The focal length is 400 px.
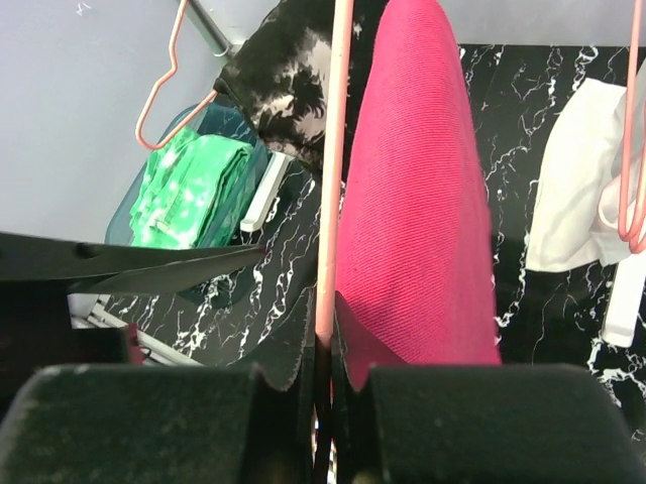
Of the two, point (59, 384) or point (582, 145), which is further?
point (582, 145)

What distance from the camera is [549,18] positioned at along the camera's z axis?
61.5 centimetres

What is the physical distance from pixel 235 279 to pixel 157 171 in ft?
0.87

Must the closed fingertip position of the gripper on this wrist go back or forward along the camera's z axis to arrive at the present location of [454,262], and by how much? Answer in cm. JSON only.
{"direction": "forward", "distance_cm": 3.1}

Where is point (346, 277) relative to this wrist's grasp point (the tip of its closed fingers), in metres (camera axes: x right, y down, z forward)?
(0.010, -0.006, 0.016)

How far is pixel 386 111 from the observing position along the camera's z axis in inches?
7.69

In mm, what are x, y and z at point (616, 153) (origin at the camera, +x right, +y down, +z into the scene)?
(400, -128, 540)

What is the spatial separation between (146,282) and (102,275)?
0.02 meters

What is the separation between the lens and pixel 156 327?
29.16 inches

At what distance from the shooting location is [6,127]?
0.67 metres

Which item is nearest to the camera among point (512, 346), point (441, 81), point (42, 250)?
point (42, 250)

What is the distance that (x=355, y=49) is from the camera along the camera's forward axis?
43.5cm

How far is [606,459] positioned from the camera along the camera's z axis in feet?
0.10

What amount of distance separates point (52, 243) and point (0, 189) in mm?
693

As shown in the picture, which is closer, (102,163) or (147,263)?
(147,263)

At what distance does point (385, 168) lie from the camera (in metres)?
0.18

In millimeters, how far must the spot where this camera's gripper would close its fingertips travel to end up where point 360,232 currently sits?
37

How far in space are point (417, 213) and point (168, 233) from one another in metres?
0.65

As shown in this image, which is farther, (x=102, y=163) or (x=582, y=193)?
(x=102, y=163)

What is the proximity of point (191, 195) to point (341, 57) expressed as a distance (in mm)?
689

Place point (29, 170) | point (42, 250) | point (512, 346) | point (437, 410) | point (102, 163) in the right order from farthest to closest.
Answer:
point (102, 163) → point (29, 170) → point (512, 346) → point (42, 250) → point (437, 410)

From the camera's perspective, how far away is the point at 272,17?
392mm

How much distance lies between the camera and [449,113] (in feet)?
0.67

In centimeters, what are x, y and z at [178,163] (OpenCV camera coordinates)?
(-28.8, -16.0, 76.1)

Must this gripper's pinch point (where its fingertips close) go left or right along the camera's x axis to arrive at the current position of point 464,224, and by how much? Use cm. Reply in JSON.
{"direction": "right", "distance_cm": 7.0}

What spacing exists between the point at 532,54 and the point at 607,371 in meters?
0.51

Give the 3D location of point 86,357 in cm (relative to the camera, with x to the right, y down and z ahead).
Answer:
(-12.3, 5.7, 20.0)
